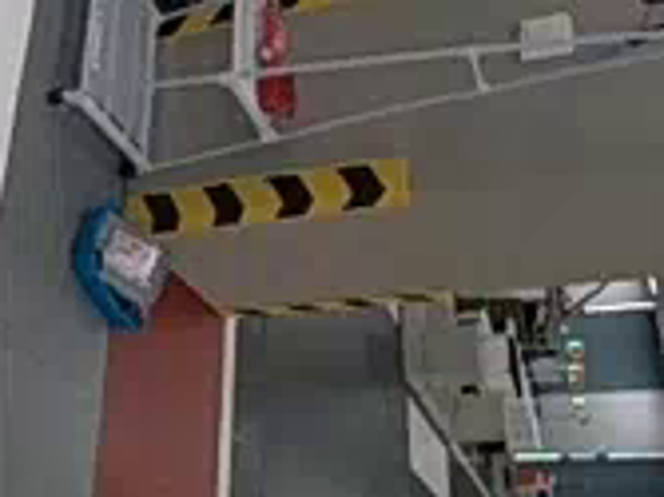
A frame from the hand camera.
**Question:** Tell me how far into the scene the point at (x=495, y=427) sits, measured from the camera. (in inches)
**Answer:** 343.5 inches

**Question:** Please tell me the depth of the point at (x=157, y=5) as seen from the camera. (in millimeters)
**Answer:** 2715 millimeters

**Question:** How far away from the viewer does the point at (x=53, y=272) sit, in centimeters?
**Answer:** 201.5 centimeters

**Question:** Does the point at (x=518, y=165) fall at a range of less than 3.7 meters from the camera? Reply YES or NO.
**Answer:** YES

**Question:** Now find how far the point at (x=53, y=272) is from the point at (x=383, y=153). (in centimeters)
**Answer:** 89.9 centimeters

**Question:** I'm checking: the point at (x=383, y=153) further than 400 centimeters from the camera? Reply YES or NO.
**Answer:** NO

